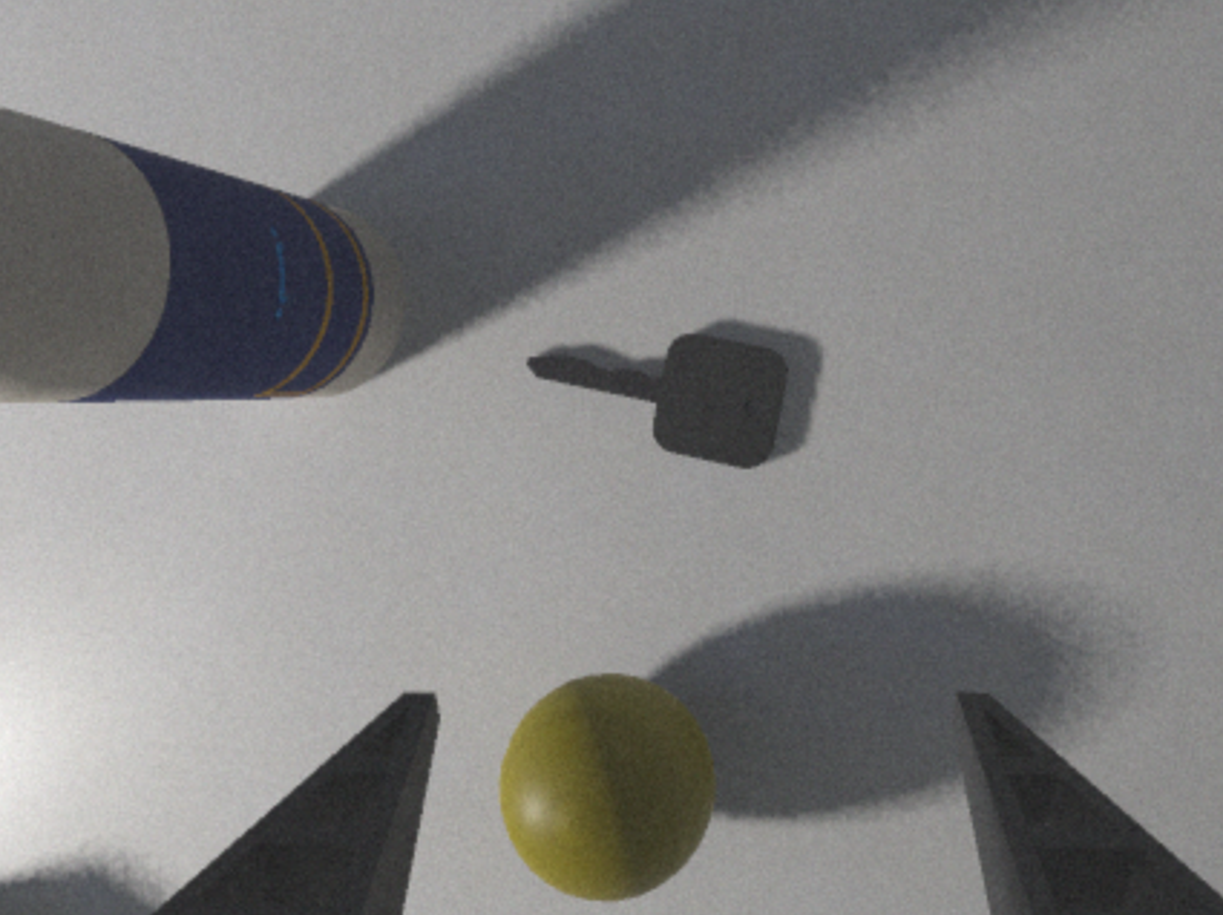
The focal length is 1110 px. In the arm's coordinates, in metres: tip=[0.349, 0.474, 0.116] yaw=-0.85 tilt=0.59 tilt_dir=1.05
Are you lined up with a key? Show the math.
Key: at (694, 395)
Spot straight below the gripper: (772, 600)
Offset right in the picture: about -0.016 m
Offset up in the picture: about 0.043 m
Picture right, in the arm's axes = (cos(yaw), sin(yaw)) = (cos(-0.85), sin(-0.85)) = (0.660, -0.751)
Picture up, in the arm's axes = (-sin(yaw), cos(yaw)) = (0.751, 0.660)
Move = offset right * picture right + offset up * picture up = -0.016 * (0.660, -0.751) + 0.043 * (0.751, 0.660) = (0.022, 0.040) m
Target = tip + move = (0.349, 0.474) + (0.022, 0.040) = (0.371, 0.514) m
Distance to move = sqrt(0.022^2 + 0.040^2) = 0.046 m
Lined up (within 0.02 m)? 0.046 >= 0.02, so no
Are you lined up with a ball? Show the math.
Ball: at (608, 786)
Spot straight below the gripper: (772, 600)
Offset right in the picture: about -0.024 m
Offset up in the picture: about -0.027 m
Picture right, in the arm's axes = (cos(yaw), sin(yaw)) = (cos(-0.85), sin(-0.85)) = (0.660, -0.751)
Picture up, in the arm's axes = (-sin(yaw), cos(yaw)) = (0.751, 0.660)
Move = offset right * picture right + offset up * picture up = -0.024 * (0.660, -0.751) + (-0.027) * (0.751, 0.660) = (-0.036, 0.000) m
Target = tip + move = (0.349, 0.474) + (-0.036, 0.000) = (0.313, 0.474) m
Distance to move = sqrt((-0.036)^2 + 0.000^2) = 0.036 m
Lined up (within 0.02 m)? 0.036 >= 0.02, so no
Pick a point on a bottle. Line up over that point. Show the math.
Bottle: at (56, 263)
Spot straight below the gripper: (772, 600)
Offset right in the picture: about -0.086 m
Offset up in the picture: about 0.062 m
Picture right, in the arm's axes = (cos(yaw), sin(yaw)) = (cos(-0.85), sin(-0.85)) = (0.660, -0.751)
Picture up, in the arm's axes = (-sin(yaw), cos(yaw)) = (0.751, 0.660)
Move = offset right * picture right + offset up * picture up = -0.086 * (0.660, -0.751) + 0.062 * (0.751, 0.660) = (-0.010, 0.106) m
Target = tip + move = (0.349, 0.474) + (-0.010, 0.106) = (0.339, 0.580) m
Distance to move = sqrt((-0.010)^2 + 0.106^2) = 0.106 m
Lined up before moving (within 0.02 m)? 0.106 >= 0.02, so no
